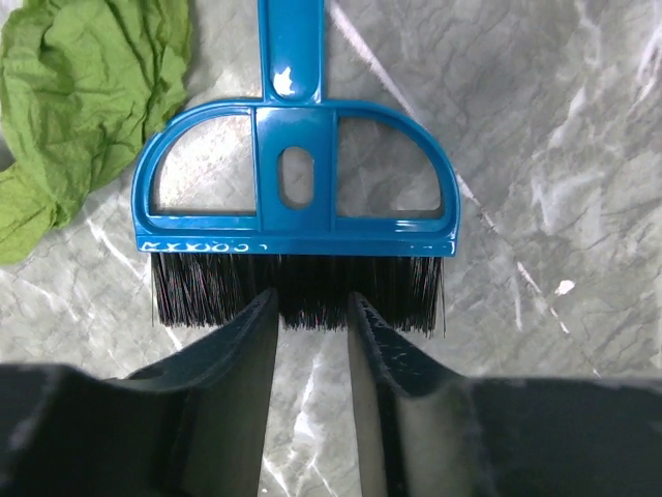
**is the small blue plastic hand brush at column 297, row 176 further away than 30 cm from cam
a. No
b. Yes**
a. No

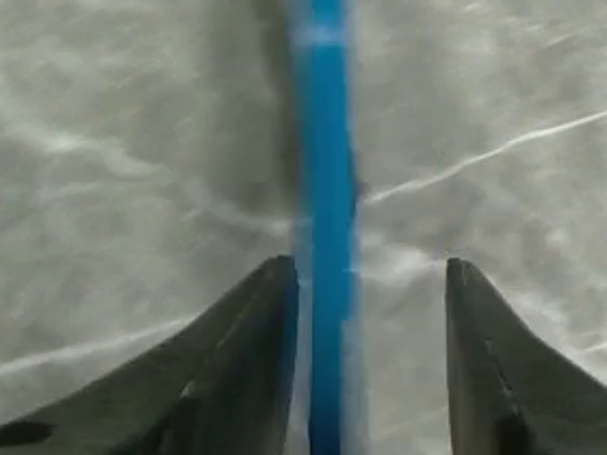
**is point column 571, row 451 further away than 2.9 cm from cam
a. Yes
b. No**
a. Yes

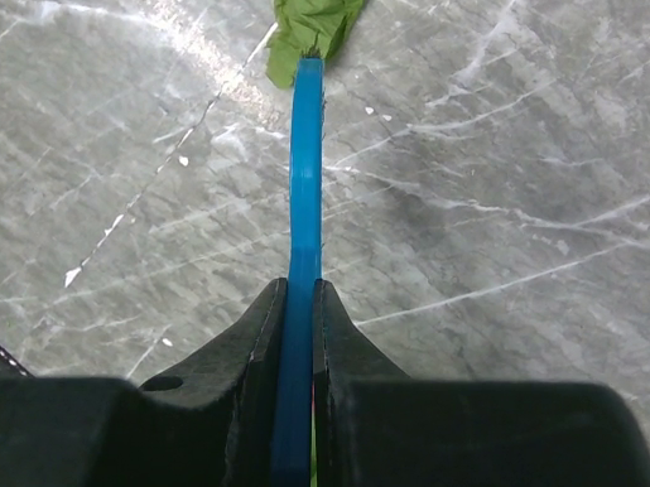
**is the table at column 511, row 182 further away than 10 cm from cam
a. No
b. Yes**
b. Yes

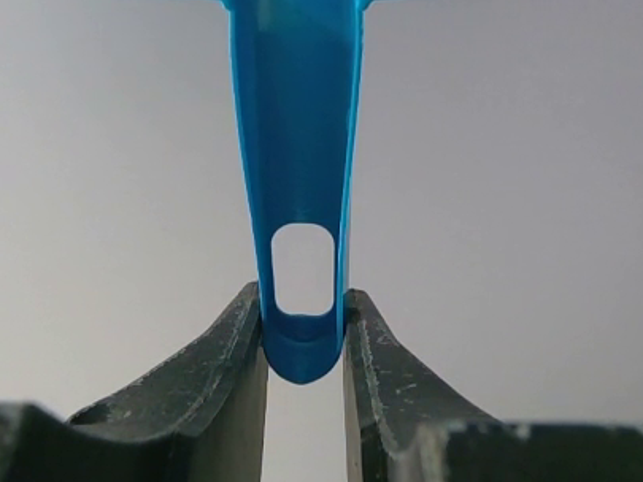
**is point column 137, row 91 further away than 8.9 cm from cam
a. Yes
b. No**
a. Yes

